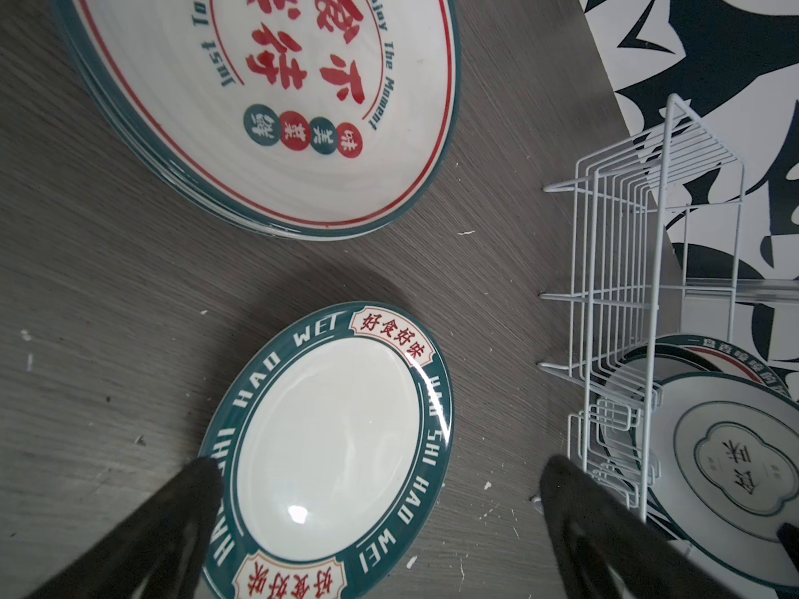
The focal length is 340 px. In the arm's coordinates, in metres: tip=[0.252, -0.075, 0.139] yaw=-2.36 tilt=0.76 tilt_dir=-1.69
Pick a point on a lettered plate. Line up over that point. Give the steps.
Lettered plate: pixel (274, 103)
Spot straight below the gripper: (261, 388)
Offset right in the picture: about 0.004 m
Offset up in the picture: about 0.134 m
Picture right, in the arm's axes = (cos(yaw), sin(yaw)) = (cos(-2.36), sin(-2.36)) = (-0.710, -0.704)
Picture up, in the arm's axes = (-sin(yaw), cos(yaw)) = (0.704, -0.710)
Move = offset right * picture right + offset up * picture up = 0.004 * (-0.710, -0.704) + 0.134 * (0.704, -0.710) = (0.091, -0.098) m
Target = tip + move = (0.252, -0.075) + (0.091, -0.098) = (0.343, -0.173) m
Length of the move = sqrt(0.091^2 + (-0.098)^2) = 0.134 m
Already lined up (within 0.02 m)? 0.134 >= 0.02, so no
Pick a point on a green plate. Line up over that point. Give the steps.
Green plate: pixel (331, 446)
Spot straight below the gripper: (261, 388)
Offset right in the picture: about 0.045 m
Offset up in the picture: about -0.043 m
Picture right, in the arm's axes = (cos(yaw), sin(yaw)) = (cos(-2.36), sin(-2.36)) = (-0.710, -0.704)
Picture up, in the arm's axes = (-sin(yaw), cos(yaw)) = (0.704, -0.710)
Move = offset right * picture right + offset up * picture up = 0.045 * (-0.710, -0.704) + (-0.043) * (0.704, -0.710) = (-0.062, -0.001) m
Target = tip + move = (0.252, -0.075) + (-0.062, -0.001) = (0.190, -0.076) m
Length of the move = sqrt((-0.062)^2 + (-0.001)^2) = 0.062 m
Already lined up (within 0.02 m)? 0.062 >= 0.02, so no
